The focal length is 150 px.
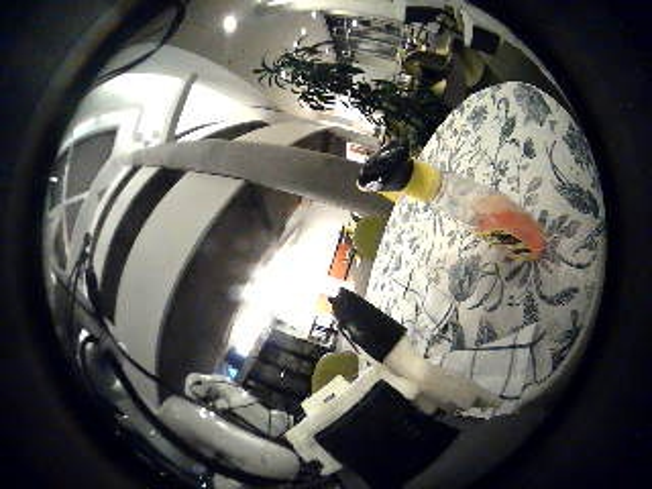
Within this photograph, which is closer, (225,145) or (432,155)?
(432,155)

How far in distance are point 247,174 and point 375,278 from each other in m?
2.035

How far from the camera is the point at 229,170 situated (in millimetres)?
1864

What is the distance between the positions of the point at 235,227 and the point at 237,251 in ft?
1.423

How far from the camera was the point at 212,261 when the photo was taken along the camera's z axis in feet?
5.644

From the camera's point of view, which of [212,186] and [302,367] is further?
[302,367]

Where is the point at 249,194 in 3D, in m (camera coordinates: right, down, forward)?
(-1.101, -0.682, 2.077)

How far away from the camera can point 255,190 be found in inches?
83.54

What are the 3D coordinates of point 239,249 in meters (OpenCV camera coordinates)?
(-1.348, 0.131, 2.254)

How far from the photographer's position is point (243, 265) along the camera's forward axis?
2508mm

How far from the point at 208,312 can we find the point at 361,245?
232.8cm

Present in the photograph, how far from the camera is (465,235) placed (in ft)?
0.776

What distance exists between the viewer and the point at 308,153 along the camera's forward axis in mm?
1763

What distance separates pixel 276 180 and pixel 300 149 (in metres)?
0.503

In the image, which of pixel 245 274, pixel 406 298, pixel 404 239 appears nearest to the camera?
pixel 406 298

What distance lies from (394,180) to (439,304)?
0.240 meters

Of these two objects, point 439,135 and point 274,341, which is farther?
point 274,341

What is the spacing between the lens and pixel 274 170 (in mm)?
1824

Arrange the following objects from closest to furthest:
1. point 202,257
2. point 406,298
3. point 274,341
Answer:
1. point 406,298
2. point 202,257
3. point 274,341

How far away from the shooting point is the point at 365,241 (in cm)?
145.5

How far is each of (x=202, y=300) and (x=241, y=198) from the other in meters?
1.490

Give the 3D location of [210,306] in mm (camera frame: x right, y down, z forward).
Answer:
(-1678, 962, 1847)

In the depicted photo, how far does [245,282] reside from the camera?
272.8 centimetres
